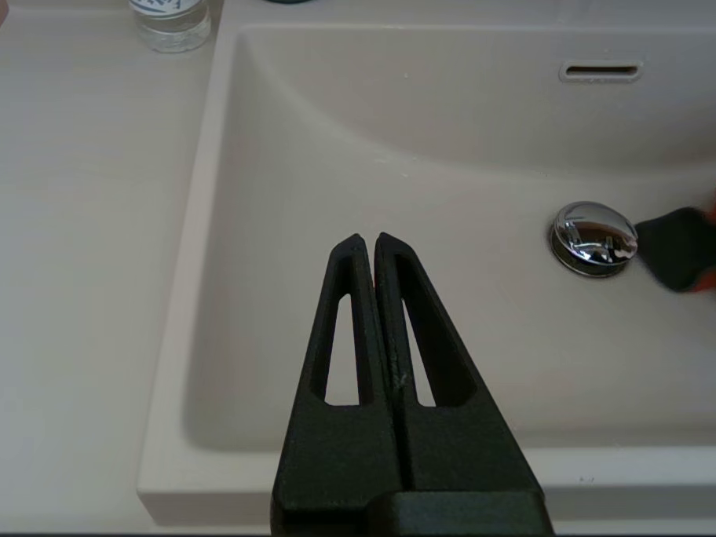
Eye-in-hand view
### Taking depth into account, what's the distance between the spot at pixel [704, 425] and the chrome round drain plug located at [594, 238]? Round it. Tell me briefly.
About 6 in, straight-line.

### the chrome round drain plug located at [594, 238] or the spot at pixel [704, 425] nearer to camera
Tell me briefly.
the spot at pixel [704, 425]

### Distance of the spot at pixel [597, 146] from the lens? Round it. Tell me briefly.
Roughly 19 in.

